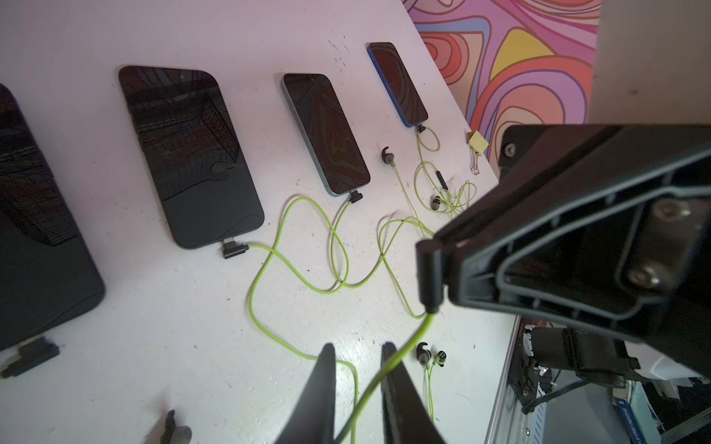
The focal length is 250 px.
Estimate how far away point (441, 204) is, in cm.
42.4
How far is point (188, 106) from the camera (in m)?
0.219
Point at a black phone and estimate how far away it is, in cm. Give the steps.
Location: (322, 121)
Opposite edges: (301, 73), (351, 190)
Apparent size = √((351 - 301)² + (190 - 73)²) = 127 px
Real size ≈ 14.8 cm
Depth = focal length × real size / apparent size = 250 × 14.8 / 127 = 29.1 cm
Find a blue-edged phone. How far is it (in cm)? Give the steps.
Location: (383, 53)
Opposite edges: (378, 42), (418, 123)
Apparent size = √((418 - 378)² + (123 - 42)²) = 90 px
Real size ≈ 15.0 cm
Depth = focal length × real size / apparent size = 250 × 15.0 / 90 = 41.7 cm
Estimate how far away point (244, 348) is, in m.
0.200
